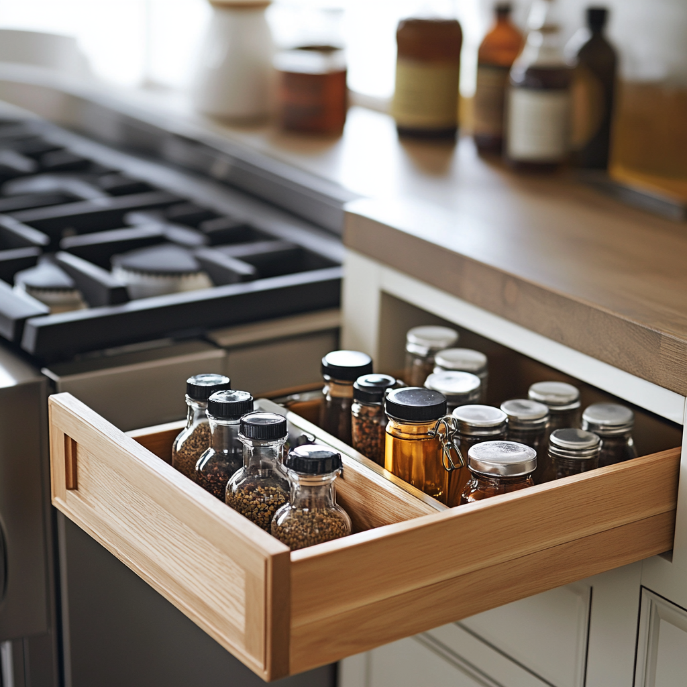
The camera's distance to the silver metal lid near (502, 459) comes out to 129cm.
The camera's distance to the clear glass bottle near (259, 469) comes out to 128cm.
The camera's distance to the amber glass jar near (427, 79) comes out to 223cm.
